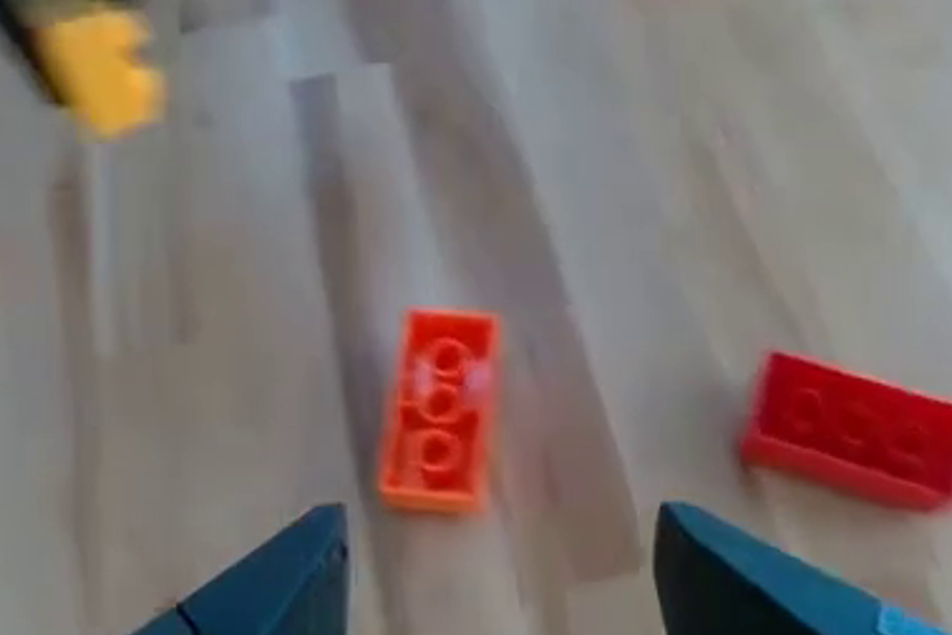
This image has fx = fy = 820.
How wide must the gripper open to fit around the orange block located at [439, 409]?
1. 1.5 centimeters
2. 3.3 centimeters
2.
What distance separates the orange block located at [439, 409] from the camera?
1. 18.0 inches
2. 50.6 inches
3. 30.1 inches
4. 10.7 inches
4.
